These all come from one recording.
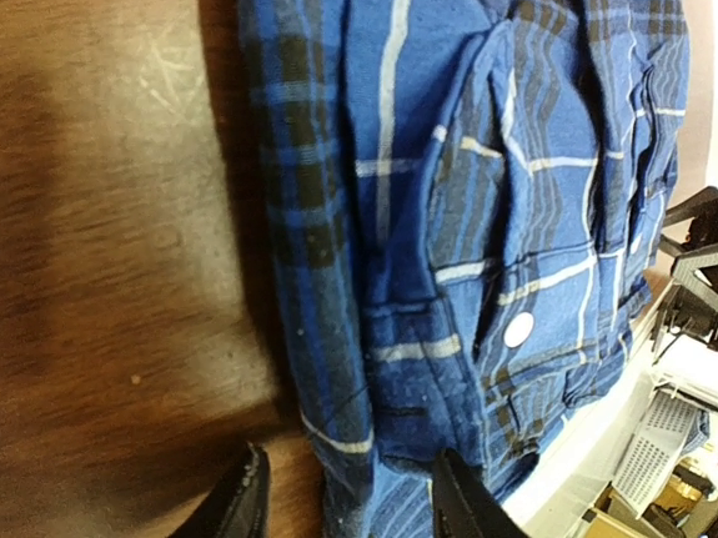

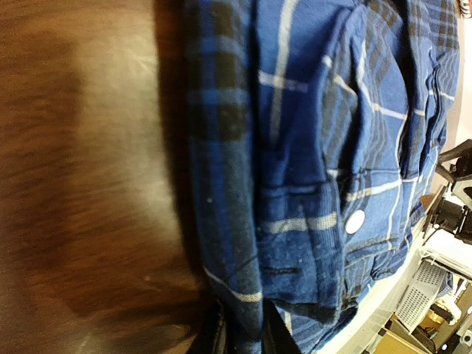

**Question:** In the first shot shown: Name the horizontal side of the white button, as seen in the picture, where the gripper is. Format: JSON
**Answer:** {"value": "left"}

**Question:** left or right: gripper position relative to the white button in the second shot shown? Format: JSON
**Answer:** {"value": "left"}

